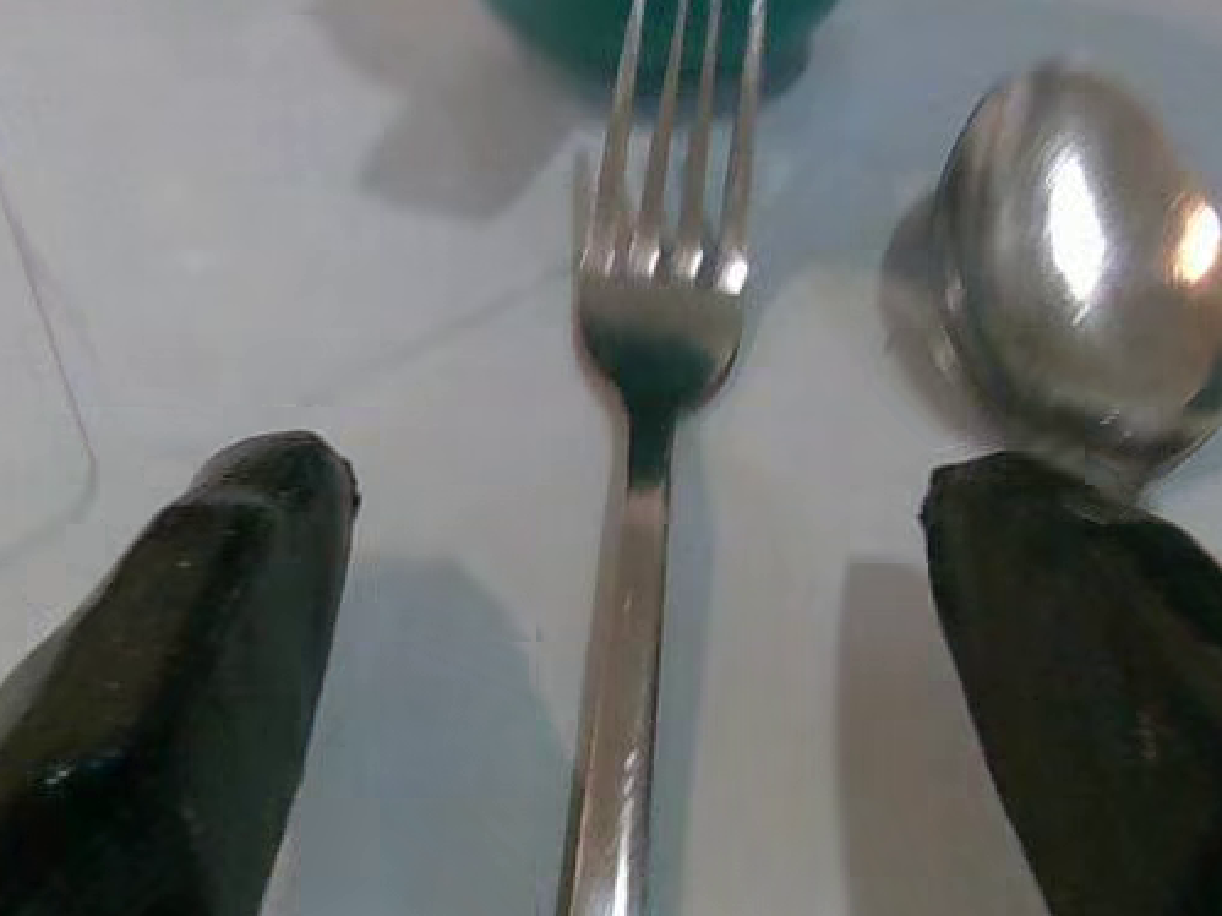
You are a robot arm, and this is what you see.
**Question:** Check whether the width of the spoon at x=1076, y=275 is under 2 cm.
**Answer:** nope

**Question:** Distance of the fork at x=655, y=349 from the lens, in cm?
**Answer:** 13.6 cm

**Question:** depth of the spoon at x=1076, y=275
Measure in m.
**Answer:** 0.125 m

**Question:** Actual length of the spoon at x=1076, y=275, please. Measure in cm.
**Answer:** 5.5 cm

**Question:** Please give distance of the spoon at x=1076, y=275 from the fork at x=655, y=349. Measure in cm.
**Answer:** 5.4 cm

